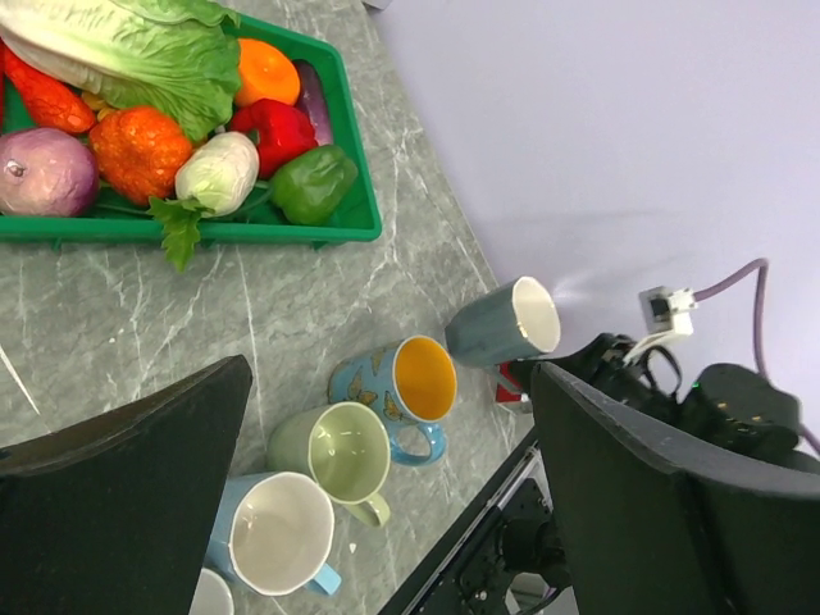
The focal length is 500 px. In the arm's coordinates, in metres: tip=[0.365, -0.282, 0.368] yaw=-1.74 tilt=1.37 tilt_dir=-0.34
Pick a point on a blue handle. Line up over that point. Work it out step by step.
Blue handle: at (326, 583)
Spot straight below the gripper: (110, 467)
Gap right in the image ≈ 0.147 m
Gap up in the image ≈ -0.079 m
Image right, in the arm's axes = (cos(yaw), sin(yaw)) = (cos(-1.74), sin(-1.74)) = (-0.168, -0.986)
Image up, in the arm's axes = (-sin(yaw), cos(yaw)) = (0.986, -0.168)
Move = gap right * image right + gap up * image up = 0.147 * (-0.168, -0.986) + (-0.079) * (0.986, -0.168) = (-0.103, -0.132) m
Target = tip + move = (0.365, -0.282) + (-0.103, -0.132) = (0.262, -0.414) m
Distance to move = sqrt((-0.103)^2 + (-0.132)^2) = 0.167 m
Lined up to begin with (within 0.02 m)? 0.167 >= 0.02, so no
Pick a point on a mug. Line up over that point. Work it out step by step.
Mug: at (426, 385)
Spot straight below the gripper: (110, 467)
Gap right in the image ≈ 0.254 m
Gap up in the image ≈ 0.100 m
Image right, in the arm's axes = (cos(yaw), sin(yaw)) = (cos(-1.74), sin(-1.74)) = (-0.168, -0.986)
Image up, in the arm's axes = (-sin(yaw), cos(yaw)) = (0.986, -0.168)
Move = gap right * image right + gap up * image up = 0.254 * (-0.168, -0.986) + 0.100 * (0.986, -0.168) = (0.056, -0.267) m
Target = tip + move = (0.365, -0.282) + (0.056, -0.267) = (0.421, -0.549) m
Distance to move = sqrt(0.056^2 + (-0.267)^2) = 0.273 m
Lined up to begin with (within 0.02 m)? 0.273 >= 0.02, so no
